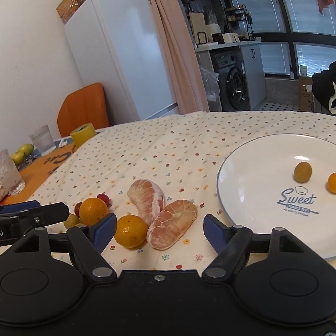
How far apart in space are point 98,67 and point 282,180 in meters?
1.157

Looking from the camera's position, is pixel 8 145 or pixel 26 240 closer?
pixel 26 240

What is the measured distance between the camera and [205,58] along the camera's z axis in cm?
137.2

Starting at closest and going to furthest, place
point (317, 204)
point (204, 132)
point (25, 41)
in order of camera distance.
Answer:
point (317, 204) < point (204, 132) < point (25, 41)

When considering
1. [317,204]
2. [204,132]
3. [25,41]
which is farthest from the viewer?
[25,41]

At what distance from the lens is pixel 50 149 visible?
0.642 metres

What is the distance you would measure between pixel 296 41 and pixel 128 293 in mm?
2826

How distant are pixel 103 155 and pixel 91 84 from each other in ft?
2.930

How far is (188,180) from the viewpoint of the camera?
28.9 cm

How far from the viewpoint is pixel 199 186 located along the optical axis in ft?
0.893

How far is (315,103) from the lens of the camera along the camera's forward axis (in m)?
0.839

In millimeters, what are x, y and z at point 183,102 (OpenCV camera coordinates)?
(104, -435, 1233)

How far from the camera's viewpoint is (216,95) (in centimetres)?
145.4

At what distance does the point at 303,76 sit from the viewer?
1.776 meters

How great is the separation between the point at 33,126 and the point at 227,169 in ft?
4.367

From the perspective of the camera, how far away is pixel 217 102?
1.518m

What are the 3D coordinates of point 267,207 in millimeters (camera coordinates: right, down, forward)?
(118, 45, 203)

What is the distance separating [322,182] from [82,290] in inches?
10.88

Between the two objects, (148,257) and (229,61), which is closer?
(148,257)

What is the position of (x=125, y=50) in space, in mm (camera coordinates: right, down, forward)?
(-225, -637, 881)

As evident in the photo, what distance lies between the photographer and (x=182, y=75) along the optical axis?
114.3 centimetres

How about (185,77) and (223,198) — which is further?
(185,77)

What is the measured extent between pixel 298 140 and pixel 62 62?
1466 millimetres
